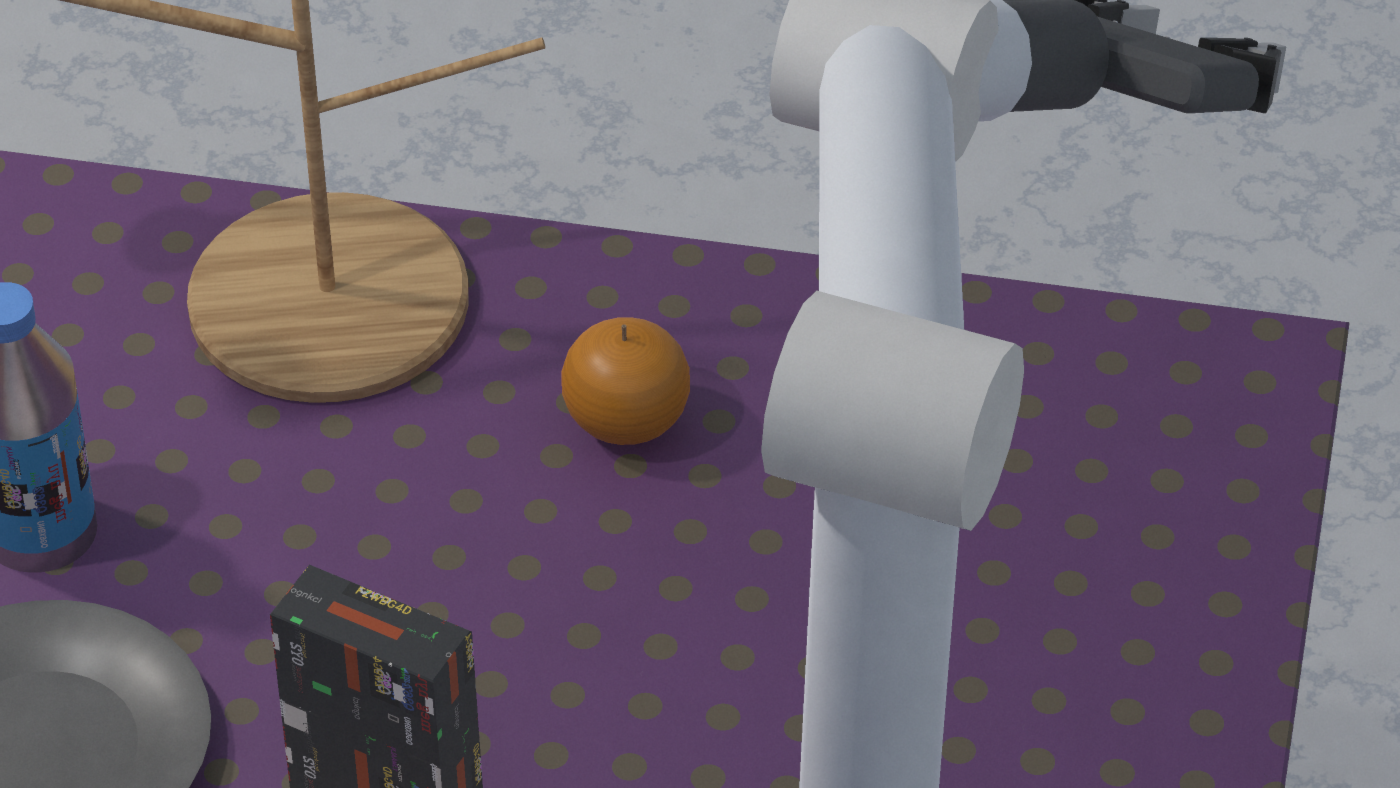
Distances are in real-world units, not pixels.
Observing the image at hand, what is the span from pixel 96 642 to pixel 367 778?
8.72 inches

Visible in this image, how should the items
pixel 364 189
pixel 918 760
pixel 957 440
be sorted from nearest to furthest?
pixel 957 440
pixel 918 760
pixel 364 189

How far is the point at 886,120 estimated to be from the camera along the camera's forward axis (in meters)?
2.137

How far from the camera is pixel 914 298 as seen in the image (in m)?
1.992

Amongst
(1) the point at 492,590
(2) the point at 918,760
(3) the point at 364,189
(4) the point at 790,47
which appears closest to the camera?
(2) the point at 918,760

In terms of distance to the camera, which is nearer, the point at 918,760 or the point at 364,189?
the point at 918,760

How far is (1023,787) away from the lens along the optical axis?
7.943 ft

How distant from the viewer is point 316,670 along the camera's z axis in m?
2.282

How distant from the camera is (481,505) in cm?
255.5

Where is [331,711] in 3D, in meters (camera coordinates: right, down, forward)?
(-0.174, 0.150, 2.299)

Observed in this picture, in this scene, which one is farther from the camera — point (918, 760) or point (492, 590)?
point (492, 590)

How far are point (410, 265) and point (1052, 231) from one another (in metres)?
1.027

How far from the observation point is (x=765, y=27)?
147.72 inches

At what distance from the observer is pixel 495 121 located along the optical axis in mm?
3683

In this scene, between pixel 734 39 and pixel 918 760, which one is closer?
pixel 918 760

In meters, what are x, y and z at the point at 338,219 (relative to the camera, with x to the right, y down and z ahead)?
(-0.200, -0.096, 2.684)

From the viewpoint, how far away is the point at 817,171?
143.37 inches

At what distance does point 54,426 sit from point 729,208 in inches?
48.00

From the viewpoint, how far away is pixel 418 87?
3.710 m

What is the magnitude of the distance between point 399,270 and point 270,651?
26.7cm

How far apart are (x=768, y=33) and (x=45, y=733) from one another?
1.429 metres

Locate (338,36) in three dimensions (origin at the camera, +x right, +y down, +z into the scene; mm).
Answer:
(-279, -276, 3751)

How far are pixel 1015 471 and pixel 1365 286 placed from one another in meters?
1.042
